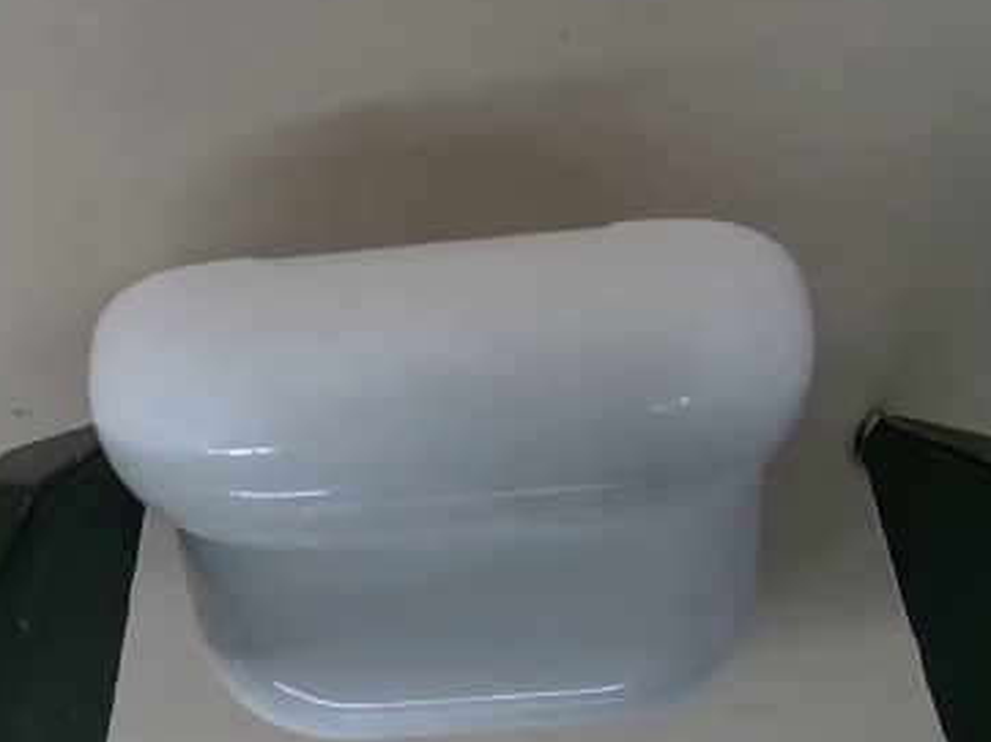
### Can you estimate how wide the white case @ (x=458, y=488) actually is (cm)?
4.5

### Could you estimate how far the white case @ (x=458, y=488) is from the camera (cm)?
7.8

